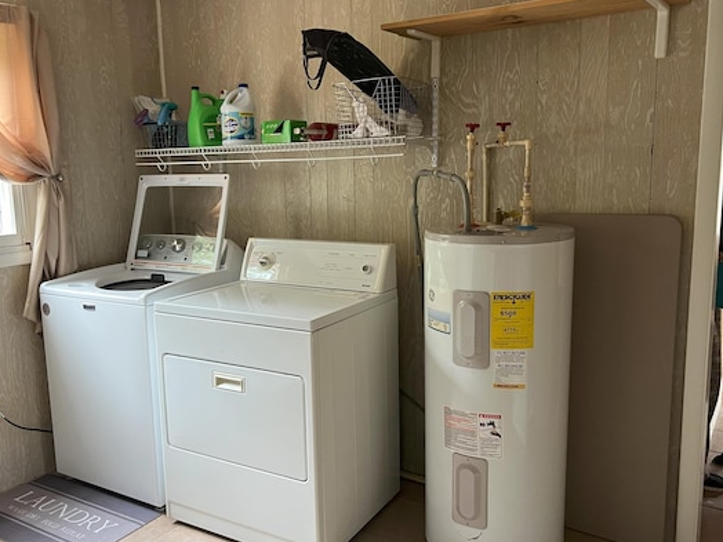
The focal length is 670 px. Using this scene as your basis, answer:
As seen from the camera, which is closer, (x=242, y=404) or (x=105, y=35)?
(x=242, y=404)

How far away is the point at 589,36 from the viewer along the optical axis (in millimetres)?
2189

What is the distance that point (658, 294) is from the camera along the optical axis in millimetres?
2169

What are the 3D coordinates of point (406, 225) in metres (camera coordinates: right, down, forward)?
(0.17, -0.18, 2.60)

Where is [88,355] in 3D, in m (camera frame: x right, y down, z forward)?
(-1.07, 0.33, 2.58)

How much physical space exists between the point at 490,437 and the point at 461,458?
12cm

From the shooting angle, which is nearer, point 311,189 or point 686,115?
point 686,115

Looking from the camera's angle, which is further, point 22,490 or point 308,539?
point 22,490

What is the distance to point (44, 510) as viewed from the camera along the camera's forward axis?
254 cm

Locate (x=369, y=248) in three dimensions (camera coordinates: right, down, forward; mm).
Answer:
(28, -82, 2500)

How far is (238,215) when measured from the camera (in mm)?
3051

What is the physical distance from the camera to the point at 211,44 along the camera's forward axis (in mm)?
2997

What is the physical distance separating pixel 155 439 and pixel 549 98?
6.13 ft

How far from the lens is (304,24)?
273 cm

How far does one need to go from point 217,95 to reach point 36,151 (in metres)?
0.81

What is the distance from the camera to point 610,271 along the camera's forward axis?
223 centimetres

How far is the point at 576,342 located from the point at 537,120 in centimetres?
77

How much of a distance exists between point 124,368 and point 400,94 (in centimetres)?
143

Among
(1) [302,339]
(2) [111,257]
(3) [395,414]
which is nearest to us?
(1) [302,339]

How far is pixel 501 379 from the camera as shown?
1979 millimetres

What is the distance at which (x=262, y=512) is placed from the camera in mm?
2230

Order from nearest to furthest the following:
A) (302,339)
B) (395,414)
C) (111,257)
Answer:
(302,339) < (395,414) < (111,257)

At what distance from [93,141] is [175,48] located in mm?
602
